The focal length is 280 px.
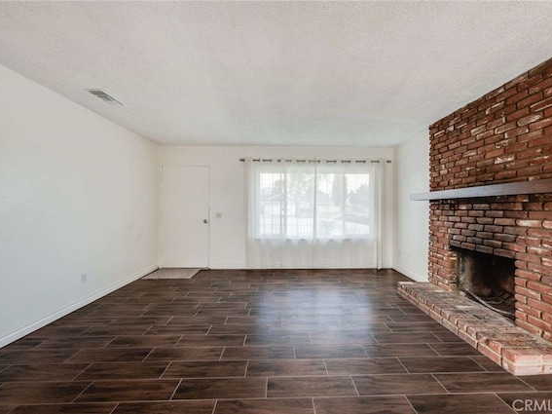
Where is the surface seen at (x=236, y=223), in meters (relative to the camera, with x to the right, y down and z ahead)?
(-0.74, 0.31, 5.34)

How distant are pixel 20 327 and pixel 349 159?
488 cm

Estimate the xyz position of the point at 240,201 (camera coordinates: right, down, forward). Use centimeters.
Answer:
(-64, -11, 533)

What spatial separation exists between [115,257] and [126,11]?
10.8ft

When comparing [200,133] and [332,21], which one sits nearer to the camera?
[332,21]

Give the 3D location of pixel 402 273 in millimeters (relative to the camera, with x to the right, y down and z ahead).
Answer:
(2226, 1160, 4823)

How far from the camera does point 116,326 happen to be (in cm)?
286

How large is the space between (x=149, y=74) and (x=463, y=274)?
3998 millimetres

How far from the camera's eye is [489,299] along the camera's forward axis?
9.77ft

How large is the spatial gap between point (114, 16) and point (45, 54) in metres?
0.90

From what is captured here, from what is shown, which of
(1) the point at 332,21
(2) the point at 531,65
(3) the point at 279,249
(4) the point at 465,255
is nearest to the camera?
(1) the point at 332,21

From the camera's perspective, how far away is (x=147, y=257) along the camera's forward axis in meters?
4.98

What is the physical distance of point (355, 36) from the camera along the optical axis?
1842mm

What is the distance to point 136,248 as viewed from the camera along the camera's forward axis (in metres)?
4.63

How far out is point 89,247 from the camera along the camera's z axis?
350 centimetres

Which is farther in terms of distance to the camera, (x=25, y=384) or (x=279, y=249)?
(x=279, y=249)

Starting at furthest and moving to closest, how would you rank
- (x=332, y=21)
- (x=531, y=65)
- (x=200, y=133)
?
(x=200, y=133) > (x=531, y=65) > (x=332, y=21)

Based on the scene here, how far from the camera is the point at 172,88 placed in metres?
2.75

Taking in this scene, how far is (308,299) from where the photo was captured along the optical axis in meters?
3.56

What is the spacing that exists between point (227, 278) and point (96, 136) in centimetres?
271

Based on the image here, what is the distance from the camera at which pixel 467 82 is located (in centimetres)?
248

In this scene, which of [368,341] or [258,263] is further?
[258,263]

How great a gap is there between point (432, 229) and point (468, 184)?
2.99 ft
